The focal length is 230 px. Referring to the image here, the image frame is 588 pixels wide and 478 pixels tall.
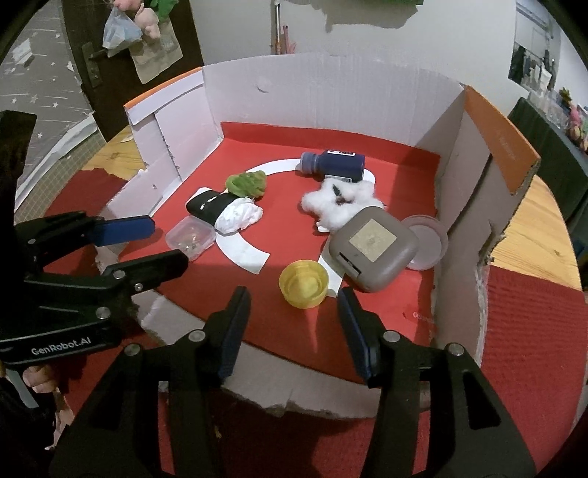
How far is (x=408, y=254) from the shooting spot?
12.4 cm

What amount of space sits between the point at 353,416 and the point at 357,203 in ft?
0.48

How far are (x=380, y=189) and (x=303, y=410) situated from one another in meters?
0.18

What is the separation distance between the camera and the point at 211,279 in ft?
0.51

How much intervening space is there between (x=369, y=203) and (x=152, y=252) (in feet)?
0.61

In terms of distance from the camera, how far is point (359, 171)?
18.2cm

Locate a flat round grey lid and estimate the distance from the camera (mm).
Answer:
(428, 241), 144 mm

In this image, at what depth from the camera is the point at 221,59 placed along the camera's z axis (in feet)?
3.54

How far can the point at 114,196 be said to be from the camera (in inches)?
6.28

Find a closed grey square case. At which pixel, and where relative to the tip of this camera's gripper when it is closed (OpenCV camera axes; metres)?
(373, 248), offset (0.048, -0.028, 0.002)

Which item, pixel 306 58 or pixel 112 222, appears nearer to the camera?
pixel 112 222

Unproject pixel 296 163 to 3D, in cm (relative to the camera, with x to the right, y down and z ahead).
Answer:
(0.5, -7.4, 22.9)

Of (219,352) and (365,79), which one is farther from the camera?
(365,79)

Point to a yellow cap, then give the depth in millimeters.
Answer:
[303, 283], 141 millimeters

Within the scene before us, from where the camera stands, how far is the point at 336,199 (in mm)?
180

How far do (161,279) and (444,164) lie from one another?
247 mm

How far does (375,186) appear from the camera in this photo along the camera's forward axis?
197mm

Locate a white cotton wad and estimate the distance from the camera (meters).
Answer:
(340, 206), 0.165 meters

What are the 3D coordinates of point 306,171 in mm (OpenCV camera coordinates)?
(13, -59, 206)

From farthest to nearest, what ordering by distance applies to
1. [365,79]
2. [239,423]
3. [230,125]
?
1. [230,125]
2. [365,79]
3. [239,423]

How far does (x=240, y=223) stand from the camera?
16.9 cm

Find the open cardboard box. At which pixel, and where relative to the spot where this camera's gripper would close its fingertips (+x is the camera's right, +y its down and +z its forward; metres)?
(330, 92), offset (0.036, -0.173, 0.056)

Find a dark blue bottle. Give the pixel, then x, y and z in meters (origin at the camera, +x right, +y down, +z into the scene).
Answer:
(332, 166), at (0.035, -0.060, 0.189)
